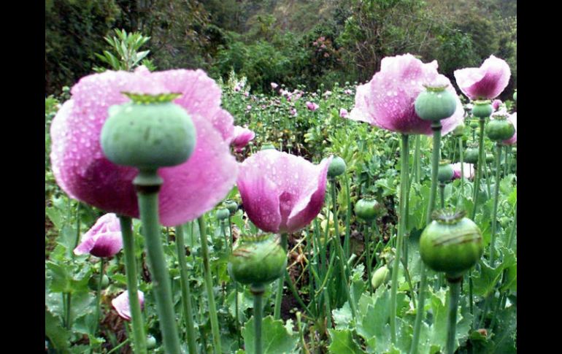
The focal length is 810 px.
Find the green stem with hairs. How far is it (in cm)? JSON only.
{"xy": [429, 210], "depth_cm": 98.2}
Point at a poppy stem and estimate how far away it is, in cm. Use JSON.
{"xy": [399, 233], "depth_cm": 109.5}
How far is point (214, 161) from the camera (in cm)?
75.3
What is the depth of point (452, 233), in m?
0.834
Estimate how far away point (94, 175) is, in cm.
77.7
